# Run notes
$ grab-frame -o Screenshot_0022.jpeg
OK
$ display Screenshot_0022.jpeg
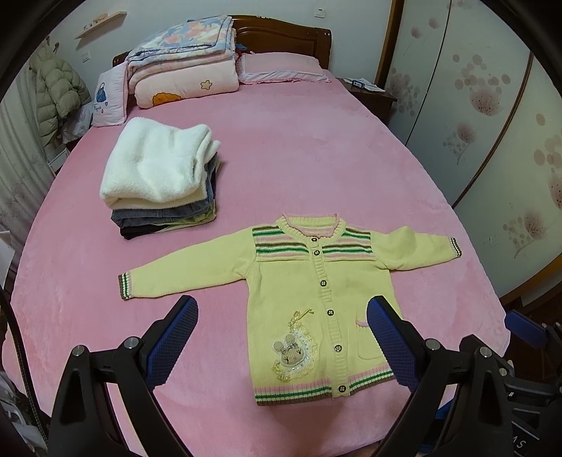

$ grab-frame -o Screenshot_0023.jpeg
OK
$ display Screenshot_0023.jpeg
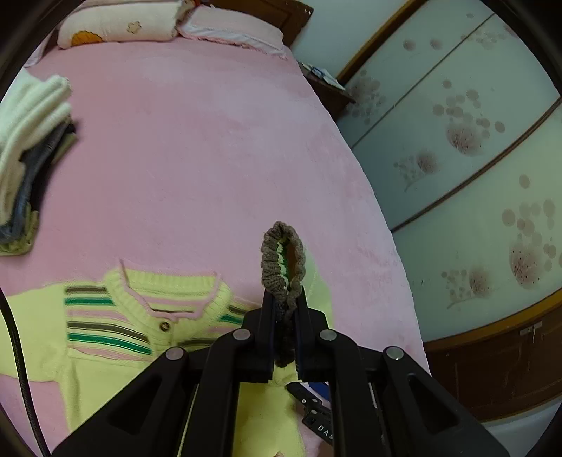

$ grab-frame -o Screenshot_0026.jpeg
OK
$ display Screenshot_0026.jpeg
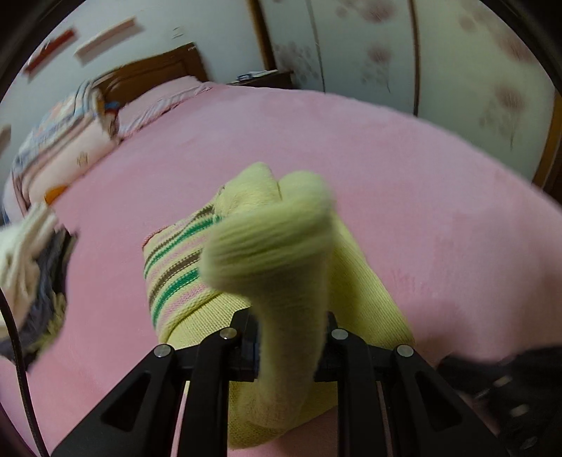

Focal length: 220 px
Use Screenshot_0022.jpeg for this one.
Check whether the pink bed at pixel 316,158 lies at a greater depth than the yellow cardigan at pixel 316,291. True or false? True
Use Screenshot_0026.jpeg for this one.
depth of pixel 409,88 68.9 centimetres
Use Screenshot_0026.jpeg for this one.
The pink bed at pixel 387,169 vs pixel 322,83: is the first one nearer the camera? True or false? True
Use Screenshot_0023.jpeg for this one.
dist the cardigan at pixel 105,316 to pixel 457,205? 128.5 centimetres
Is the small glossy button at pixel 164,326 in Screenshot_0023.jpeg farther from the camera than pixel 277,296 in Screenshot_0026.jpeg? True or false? True
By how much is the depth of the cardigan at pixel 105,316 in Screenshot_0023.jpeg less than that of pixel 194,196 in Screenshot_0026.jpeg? 14.5 centimetres
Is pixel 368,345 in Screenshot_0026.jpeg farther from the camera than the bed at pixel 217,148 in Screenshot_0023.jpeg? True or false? False
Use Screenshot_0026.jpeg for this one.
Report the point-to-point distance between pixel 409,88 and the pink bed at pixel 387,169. 88.4 centimetres
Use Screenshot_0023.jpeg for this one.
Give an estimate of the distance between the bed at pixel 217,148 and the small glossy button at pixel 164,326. 27.7 centimetres
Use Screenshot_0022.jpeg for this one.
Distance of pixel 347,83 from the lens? 130.0 centimetres
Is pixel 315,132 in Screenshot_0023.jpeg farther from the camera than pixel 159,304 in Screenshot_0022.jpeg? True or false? True
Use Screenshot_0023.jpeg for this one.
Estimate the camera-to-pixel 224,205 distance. 28.4 centimetres
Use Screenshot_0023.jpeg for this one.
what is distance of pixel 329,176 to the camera 43.1 centimetres
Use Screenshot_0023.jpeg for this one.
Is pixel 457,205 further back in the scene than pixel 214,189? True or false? True
